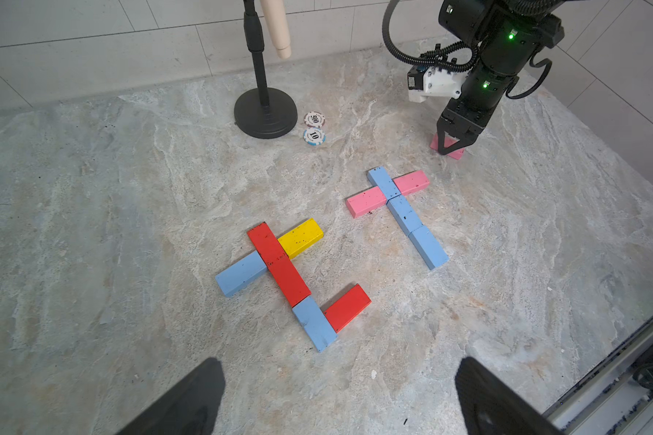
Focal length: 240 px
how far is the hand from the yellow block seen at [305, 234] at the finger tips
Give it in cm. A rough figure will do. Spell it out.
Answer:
Twenty-seven centimetres
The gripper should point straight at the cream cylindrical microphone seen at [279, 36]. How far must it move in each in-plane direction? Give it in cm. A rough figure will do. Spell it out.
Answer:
Left by ten centimetres, then up by sixteen centimetres
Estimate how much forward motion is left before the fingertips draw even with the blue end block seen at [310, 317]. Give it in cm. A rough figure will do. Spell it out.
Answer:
Sixteen centimetres
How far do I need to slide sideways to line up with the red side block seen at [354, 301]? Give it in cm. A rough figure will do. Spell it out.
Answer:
Right by two centimetres
